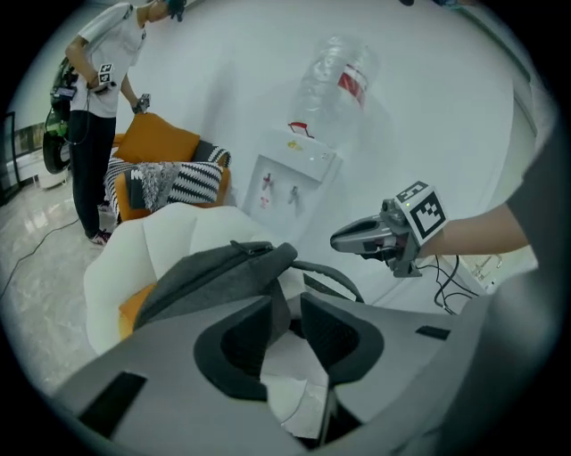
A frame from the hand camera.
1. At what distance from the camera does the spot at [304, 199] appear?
~44.8 centimeters
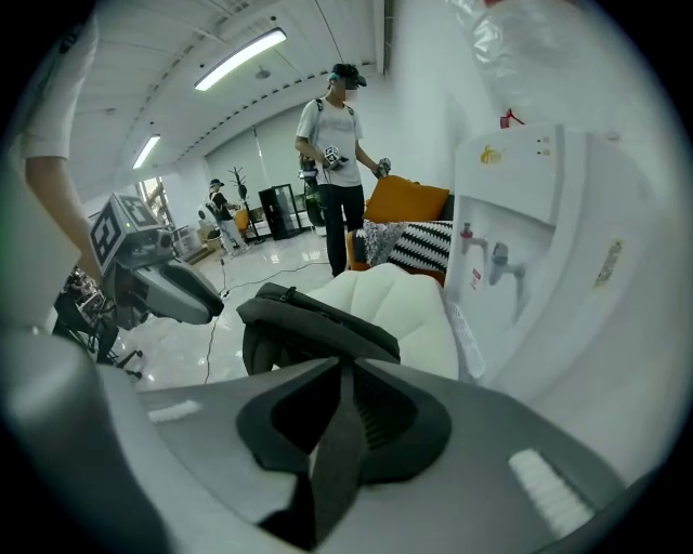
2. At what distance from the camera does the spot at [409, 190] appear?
~93.3 centimeters
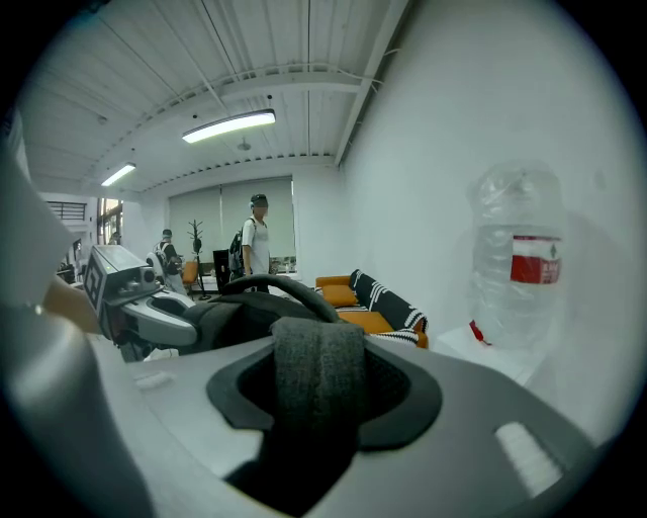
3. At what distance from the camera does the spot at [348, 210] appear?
~265.0 centimeters
